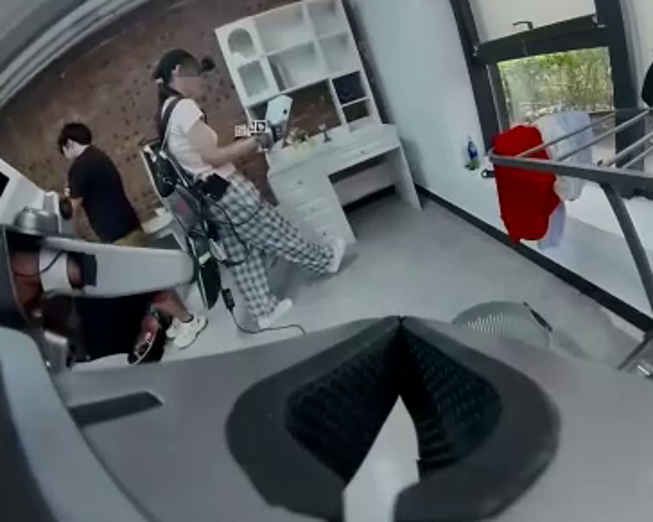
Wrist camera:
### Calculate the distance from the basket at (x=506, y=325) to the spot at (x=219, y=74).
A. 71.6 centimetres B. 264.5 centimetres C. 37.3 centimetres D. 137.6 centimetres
B

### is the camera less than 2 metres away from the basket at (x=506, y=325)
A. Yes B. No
A

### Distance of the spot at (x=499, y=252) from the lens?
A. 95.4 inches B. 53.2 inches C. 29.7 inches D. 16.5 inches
B

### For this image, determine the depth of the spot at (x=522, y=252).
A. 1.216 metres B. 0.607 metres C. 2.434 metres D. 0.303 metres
A

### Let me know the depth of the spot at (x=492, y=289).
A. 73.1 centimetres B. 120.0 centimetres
B

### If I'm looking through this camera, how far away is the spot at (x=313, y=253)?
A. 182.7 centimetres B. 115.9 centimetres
A

